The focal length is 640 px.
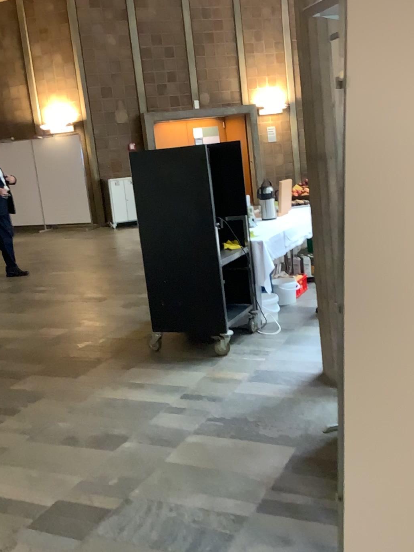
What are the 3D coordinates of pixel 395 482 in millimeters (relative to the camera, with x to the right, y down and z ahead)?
(477, 522, 1627)

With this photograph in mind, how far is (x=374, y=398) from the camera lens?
166 cm

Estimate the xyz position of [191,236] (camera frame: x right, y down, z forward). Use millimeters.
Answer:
(-108, -280, 4509)

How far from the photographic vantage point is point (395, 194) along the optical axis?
143cm

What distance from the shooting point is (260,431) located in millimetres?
3396

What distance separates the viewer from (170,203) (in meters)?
4.52

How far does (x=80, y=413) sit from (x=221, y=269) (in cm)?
157

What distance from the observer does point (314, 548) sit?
241 centimetres

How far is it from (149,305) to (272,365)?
3.58ft

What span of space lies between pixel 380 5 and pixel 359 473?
3.98 feet

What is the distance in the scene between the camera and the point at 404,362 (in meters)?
1.51

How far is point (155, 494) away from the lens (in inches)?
115

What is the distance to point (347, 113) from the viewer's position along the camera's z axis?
155 centimetres

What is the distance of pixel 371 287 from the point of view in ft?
5.22

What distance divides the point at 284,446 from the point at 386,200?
2022mm

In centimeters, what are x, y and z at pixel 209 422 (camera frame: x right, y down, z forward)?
(2, 81, 358)

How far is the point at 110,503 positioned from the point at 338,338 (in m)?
1.61
